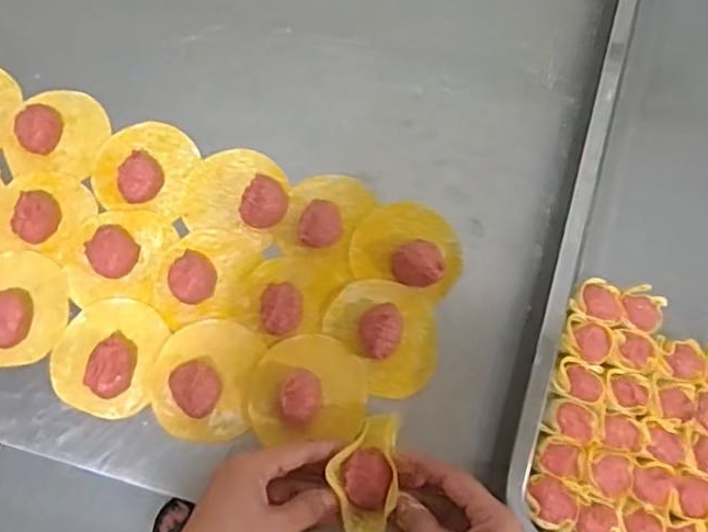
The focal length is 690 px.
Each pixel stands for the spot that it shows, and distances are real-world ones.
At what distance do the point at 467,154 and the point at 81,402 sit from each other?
1.114 feet

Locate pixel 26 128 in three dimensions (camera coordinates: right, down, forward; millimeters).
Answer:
(-246, -103, 511)

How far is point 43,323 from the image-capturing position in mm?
494

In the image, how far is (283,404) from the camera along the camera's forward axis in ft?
1.54

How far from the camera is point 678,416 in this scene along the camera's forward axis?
472mm

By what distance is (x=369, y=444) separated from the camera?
1.497 ft

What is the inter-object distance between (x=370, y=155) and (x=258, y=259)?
12.2cm

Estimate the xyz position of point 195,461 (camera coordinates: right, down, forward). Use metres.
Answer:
(-0.108, 0.133, 0.470)

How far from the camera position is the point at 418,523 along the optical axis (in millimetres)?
419

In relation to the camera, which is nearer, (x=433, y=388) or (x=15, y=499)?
(x=433, y=388)

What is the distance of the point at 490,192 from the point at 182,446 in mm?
294

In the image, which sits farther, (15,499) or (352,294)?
(15,499)

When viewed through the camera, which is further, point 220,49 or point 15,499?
point 15,499

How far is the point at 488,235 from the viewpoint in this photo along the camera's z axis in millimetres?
530

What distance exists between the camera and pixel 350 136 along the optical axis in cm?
54.8

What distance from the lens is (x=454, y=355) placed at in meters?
0.50

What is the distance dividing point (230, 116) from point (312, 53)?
8.5 centimetres

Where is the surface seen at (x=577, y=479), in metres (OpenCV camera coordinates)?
(0.145, 0.139, 0.459)

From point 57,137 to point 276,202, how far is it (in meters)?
0.18

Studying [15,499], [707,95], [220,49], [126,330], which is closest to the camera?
[126,330]

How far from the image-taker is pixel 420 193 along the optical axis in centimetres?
53.2

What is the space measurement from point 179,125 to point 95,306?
0.15 m

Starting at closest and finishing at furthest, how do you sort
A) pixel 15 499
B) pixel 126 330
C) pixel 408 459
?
pixel 408 459, pixel 126 330, pixel 15 499
